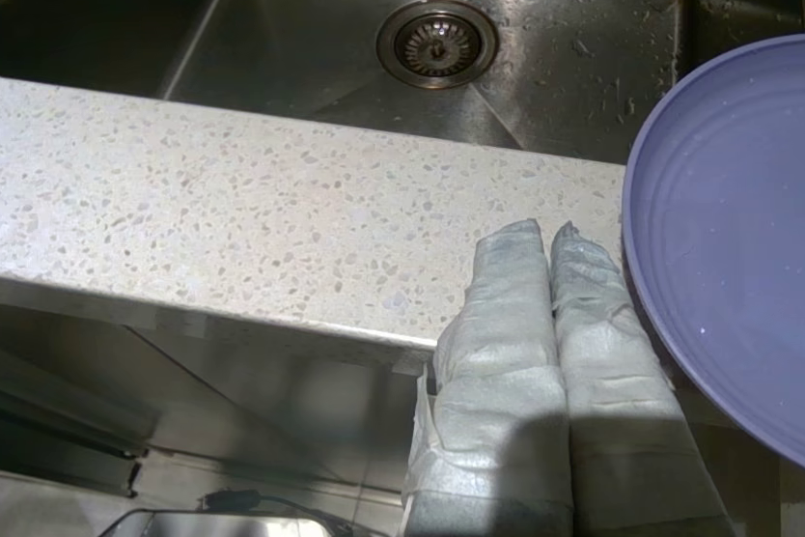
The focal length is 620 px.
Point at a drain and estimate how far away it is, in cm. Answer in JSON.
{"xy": [435, 35], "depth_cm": 60.3}
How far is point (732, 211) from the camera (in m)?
0.256
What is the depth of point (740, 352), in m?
0.232
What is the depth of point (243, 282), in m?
0.249
